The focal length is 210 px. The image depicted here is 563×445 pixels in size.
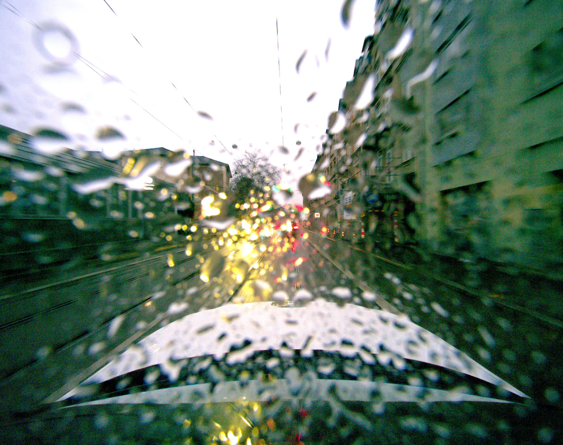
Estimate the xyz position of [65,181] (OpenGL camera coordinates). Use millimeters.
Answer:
(-12941, 2322, -12390)

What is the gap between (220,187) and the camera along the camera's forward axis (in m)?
45.5

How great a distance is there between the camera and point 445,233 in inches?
379

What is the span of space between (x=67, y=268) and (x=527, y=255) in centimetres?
1477

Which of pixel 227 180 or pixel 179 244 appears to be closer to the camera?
pixel 179 244

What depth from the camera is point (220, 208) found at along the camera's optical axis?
45.5 m

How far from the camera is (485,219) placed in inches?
301

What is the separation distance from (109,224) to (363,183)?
17725 mm

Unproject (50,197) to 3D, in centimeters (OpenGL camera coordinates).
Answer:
(-1317, 129, -1181)

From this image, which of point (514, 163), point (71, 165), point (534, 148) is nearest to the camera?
point (534, 148)

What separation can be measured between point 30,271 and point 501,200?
1559 centimetres

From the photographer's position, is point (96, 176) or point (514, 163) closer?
point (514, 163)

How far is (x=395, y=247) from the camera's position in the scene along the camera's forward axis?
12941 millimetres

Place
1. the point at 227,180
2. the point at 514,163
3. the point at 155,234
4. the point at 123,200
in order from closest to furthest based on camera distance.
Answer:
the point at 514,163 < the point at 123,200 < the point at 155,234 < the point at 227,180

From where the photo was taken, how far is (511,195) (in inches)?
256

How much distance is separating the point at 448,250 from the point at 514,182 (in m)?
3.94

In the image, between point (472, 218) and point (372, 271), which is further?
point (372, 271)

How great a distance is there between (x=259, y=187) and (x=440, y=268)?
123 ft

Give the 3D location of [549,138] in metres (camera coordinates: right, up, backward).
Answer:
(7.00, 2.15, -5.58)

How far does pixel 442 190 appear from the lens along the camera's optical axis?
378 inches

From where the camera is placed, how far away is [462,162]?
8.30 metres

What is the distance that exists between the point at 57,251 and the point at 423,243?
64.3 ft

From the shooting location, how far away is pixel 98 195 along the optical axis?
14.6 meters
